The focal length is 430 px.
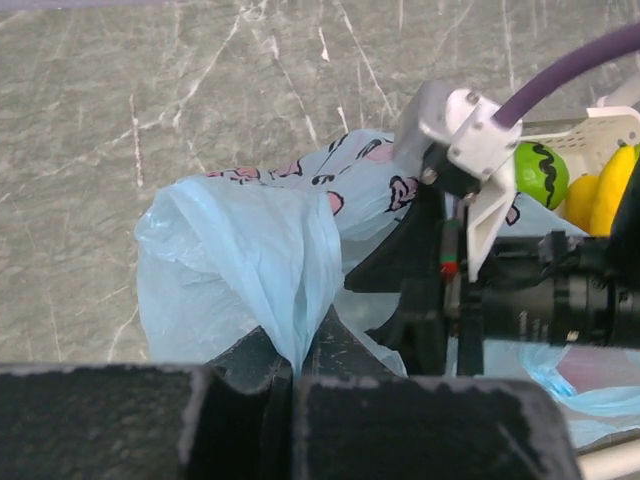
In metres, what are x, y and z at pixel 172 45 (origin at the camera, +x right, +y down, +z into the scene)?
(-0.164, -0.217, 0.483)

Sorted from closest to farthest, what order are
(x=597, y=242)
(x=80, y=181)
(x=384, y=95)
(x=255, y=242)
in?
(x=255, y=242), (x=597, y=242), (x=80, y=181), (x=384, y=95)

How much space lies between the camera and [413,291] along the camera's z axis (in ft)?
0.622

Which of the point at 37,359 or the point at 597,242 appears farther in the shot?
the point at 37,359

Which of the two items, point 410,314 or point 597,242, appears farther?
point 597,242

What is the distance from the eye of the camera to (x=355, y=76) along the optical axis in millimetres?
509

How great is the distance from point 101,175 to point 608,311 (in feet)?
1.425

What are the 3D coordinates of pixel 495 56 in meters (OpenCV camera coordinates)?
(0.227, -0.237, 0.550)

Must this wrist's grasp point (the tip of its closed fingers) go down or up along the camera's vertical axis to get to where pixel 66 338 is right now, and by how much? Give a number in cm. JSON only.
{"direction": "down", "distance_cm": 7.0}

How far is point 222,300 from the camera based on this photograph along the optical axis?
0.193 metres

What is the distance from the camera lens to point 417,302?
7.29 inches

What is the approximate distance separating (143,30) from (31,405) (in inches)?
21.36

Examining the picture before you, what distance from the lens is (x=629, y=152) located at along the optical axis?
1.320ft

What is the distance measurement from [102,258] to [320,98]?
286 mm

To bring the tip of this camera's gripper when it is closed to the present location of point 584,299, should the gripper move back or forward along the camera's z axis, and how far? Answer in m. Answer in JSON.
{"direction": "forward", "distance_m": 0.043}

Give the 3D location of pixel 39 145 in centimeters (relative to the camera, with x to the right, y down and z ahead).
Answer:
(-27.8, -9.4, 43.1)

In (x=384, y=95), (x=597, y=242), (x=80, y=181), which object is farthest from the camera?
(x=384, y=95)

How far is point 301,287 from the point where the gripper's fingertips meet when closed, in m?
0.032

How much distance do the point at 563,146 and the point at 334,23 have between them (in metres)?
0.307

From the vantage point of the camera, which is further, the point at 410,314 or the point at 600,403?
the point at 600,403

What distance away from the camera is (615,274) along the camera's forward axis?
0.607 ft

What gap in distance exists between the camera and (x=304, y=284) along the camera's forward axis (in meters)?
0.118

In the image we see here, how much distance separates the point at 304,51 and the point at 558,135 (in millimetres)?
298

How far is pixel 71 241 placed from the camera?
411mm

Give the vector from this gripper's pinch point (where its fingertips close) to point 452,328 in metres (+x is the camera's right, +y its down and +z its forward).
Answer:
(0.066, 0.024, 0.054)

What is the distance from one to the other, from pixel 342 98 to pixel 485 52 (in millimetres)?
209

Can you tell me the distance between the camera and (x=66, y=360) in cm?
38.3
